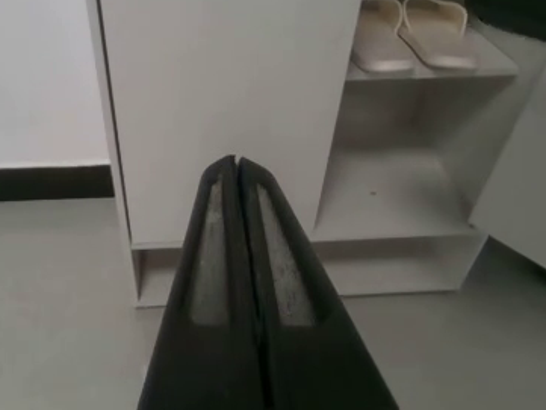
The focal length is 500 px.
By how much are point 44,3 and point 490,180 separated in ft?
1.820

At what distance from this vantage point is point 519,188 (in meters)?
0.567

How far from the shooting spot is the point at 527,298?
0.721 meters

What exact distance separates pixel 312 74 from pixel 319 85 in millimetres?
14

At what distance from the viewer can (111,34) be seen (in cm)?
36.9

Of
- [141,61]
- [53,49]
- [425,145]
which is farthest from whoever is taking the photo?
[425,145]

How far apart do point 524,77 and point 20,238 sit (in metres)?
0.662

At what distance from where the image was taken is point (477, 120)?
625mm

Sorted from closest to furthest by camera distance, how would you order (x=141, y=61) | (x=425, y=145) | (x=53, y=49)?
(x=141, y=61) < (x=53, y=49) < (x=425, y=145)

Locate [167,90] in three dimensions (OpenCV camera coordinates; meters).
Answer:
(-0.090, -0.098, 0.414)

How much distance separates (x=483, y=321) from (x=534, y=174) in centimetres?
22.4

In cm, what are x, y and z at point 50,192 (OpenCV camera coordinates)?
(-34.9, -1.9, 74.2)

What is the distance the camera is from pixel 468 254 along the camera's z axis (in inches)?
26.50

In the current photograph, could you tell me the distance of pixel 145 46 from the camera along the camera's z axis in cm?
38.3

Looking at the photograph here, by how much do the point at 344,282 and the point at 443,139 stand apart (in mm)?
232

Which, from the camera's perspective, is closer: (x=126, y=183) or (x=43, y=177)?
(x=126, y=183)

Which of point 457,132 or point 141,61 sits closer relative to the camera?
point 141,61

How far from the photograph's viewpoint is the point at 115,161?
1.477ft

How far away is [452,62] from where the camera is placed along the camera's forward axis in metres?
0.521

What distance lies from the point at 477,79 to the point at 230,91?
332 millimetres

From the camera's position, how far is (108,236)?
0.714m

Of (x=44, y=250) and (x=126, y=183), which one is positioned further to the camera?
(x=44, y=250)

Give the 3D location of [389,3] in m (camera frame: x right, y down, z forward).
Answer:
(0.125, -0.221, 0.569)
